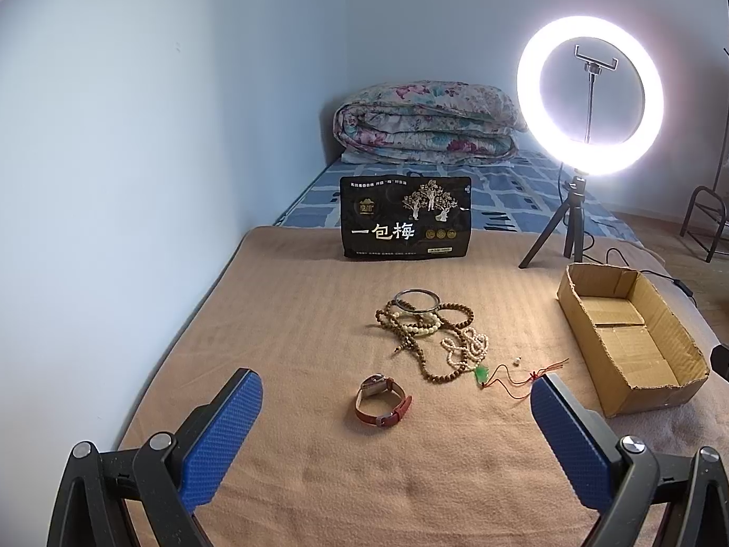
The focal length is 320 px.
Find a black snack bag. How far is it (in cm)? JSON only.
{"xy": [406, 218], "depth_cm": 57.2}
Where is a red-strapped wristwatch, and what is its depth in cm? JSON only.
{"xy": [382, 401], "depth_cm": 35.6}
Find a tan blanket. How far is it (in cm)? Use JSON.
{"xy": [392, 502], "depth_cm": 25.8}
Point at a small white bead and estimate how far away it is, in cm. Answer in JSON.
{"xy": [517, 361], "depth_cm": 39.3}
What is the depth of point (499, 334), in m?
0.441
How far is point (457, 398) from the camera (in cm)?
35.7
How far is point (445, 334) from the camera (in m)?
0.446
